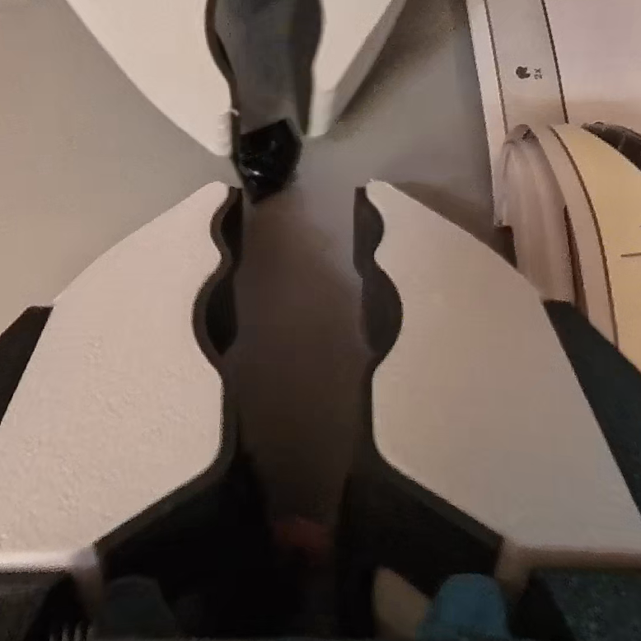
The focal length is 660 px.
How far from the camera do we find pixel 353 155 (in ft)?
0.519

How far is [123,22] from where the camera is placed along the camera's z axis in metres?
0.104

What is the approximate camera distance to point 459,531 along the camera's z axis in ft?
0.228

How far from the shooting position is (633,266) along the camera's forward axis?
132mm

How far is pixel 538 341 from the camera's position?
0.089m
